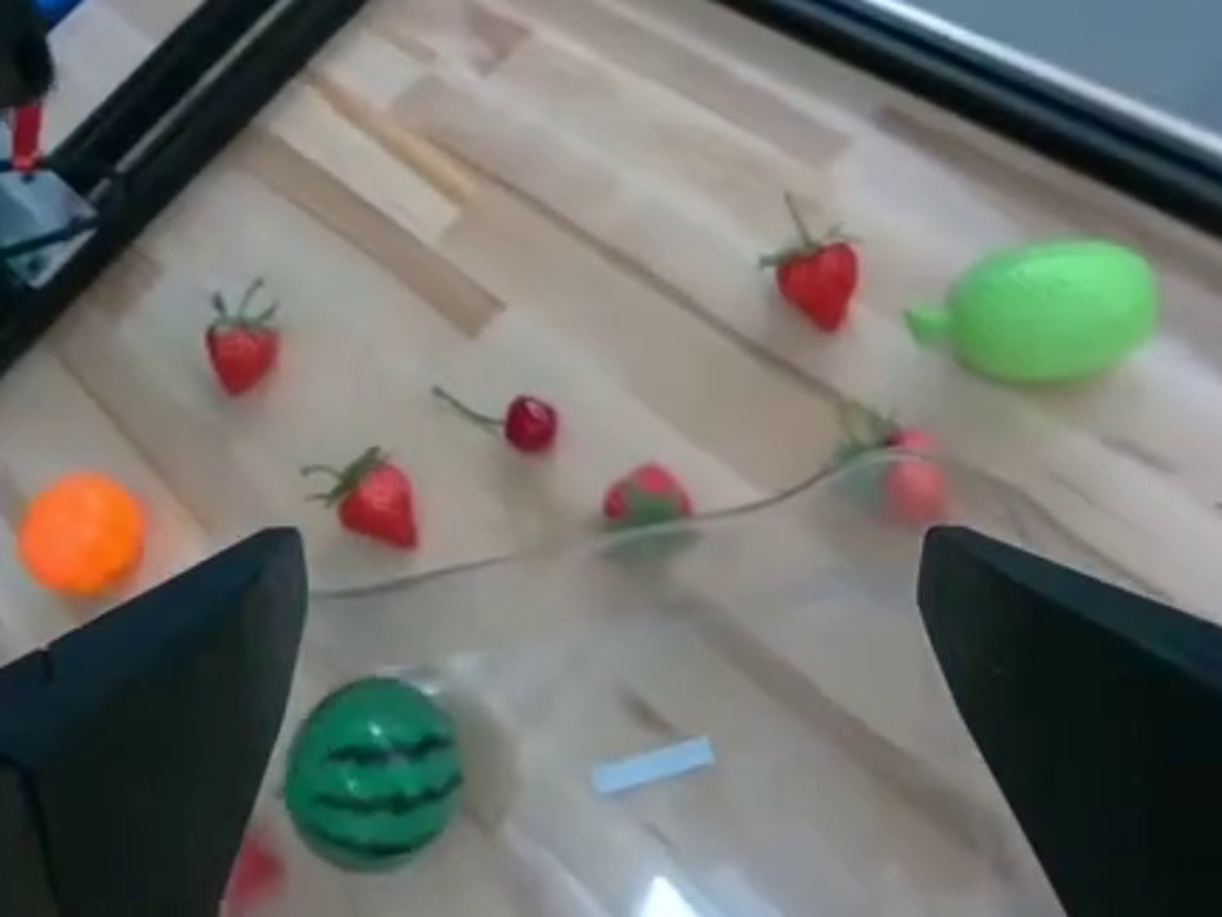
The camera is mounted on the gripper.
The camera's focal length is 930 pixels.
So the gripper opens to 0.1 metres. Is the orange fruit at (x=83, y=522) narrow enough for it?
a. No
b. Yes

b. Yes

To place the orange fruit at (x=83, y=522) at the horizontal centre of the image, should we move it left or right?
a. right
b. left

a. right

Compared to the striped watermelon, does the orange fruit at (x=83, y=522) lie to the left or the right in this wrist-camera image?
a. right
b. left

b. left

In the image, is the striped watermelon up or down from the orange fruit at (x=83, y=522)?
a. up
b. down

b. down

